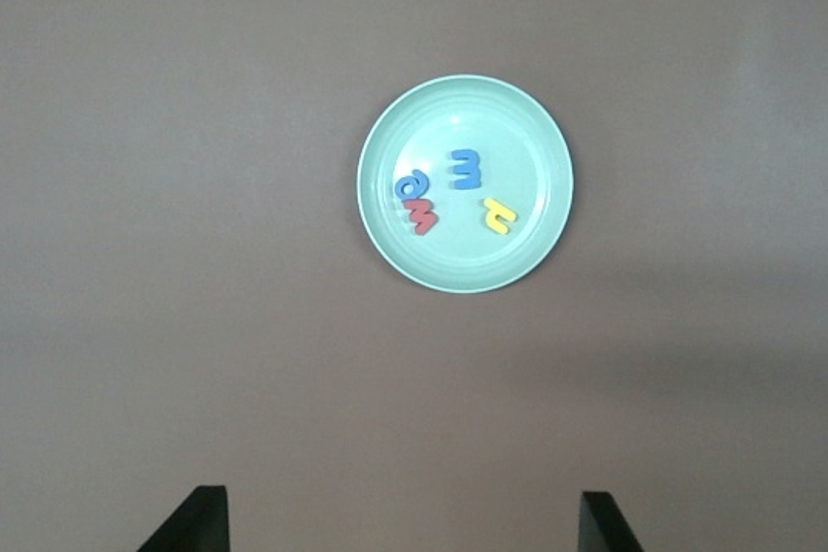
which direction should the robot hand go, and how much, to face the green plate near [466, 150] straight on
In m, please.
0.032 to the right, 0.163 up

Estimate the camera's range to the green plate. In m, please.
0.566

